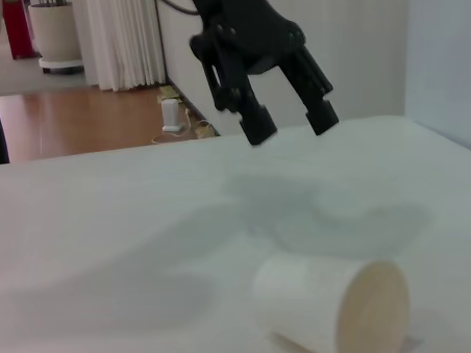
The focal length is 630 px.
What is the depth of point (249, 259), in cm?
49.8
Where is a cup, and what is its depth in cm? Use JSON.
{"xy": [338, 307], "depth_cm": 34.2}
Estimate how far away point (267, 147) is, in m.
0.740
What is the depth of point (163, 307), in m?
0.437
